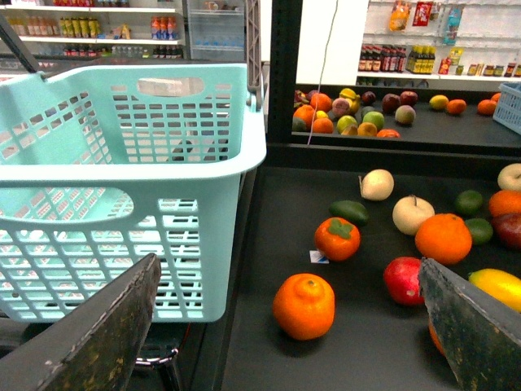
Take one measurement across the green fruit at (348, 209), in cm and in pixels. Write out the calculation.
True span: about 8.8 cm
Endpoints: (332, 203), (368, 218)
Span in pixels = sqrt((368 - 332)^2 + (218 - 203)^2) = 39 px
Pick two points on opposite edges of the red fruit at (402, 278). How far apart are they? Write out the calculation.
True span: about 7.9 cm
Endpoints: (401, 256), (405, 304)
Span in pixels = sqrt((405 - 401)^2 + (304 - 256)^2) = 48 px
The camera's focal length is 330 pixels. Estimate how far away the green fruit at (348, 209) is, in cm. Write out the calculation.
Depth = focal length * true span / span in pixels = 330 * 8.8 / 39 = 74.5 cm
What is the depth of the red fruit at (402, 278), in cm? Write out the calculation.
Depth = focal length * true span / span in pixels = 330 * 7.9 / 48 = 54.3 cm
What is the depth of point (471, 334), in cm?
7.8
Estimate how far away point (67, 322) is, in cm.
6.9
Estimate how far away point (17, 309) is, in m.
0.285
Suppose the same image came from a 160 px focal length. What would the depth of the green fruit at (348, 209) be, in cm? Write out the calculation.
Depth = focal length * true span / span in pixels = 160 * 8.8 / 39 = 36.1 cm
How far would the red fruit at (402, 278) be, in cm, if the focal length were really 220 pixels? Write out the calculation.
Depth = focal length * true span / span in pixels = 220 * 7.9 / 48 = 36.2 cm
